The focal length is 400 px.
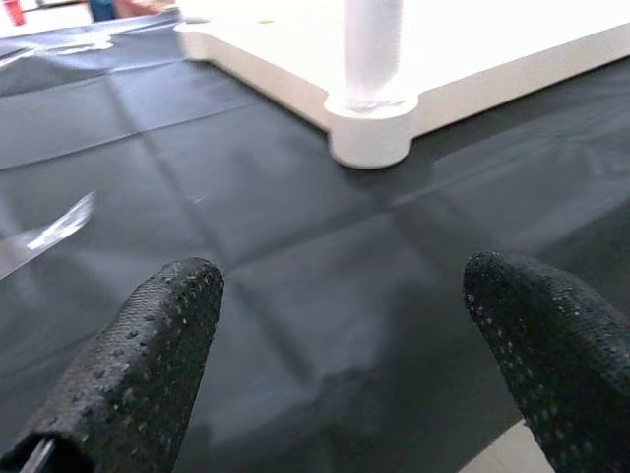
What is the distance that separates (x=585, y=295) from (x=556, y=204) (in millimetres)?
188

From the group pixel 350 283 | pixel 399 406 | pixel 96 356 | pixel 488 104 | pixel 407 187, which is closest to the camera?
pixel 96 356

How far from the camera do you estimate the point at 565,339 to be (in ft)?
0.219

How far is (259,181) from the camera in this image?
269 mm

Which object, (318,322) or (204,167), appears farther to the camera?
(204,167)

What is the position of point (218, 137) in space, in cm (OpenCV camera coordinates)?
(-8.2, -8.2, 33.1)

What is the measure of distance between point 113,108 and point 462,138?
0.331 m

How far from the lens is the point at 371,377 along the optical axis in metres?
0.161

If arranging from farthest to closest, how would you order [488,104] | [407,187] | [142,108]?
1. [142,108]
2. [488,104]
3. [407,187]

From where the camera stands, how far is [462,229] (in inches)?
8.63

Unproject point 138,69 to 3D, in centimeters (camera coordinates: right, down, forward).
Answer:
(-22.4, -21.0, 49.9)

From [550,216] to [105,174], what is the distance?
0.295 m

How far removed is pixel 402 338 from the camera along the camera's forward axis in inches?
6.70

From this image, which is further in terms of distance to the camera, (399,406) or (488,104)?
(488,104)

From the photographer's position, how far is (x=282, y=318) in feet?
0.582

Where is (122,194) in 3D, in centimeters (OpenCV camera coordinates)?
(-12.9, -2.8, 26.4)

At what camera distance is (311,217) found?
0.772ft

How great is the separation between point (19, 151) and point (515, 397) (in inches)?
15.48

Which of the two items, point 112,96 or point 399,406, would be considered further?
point 112,96

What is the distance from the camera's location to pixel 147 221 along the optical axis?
0.784ft

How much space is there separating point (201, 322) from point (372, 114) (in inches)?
8.03

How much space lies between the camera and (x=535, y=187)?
0.245 meters

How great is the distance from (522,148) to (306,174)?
155mm
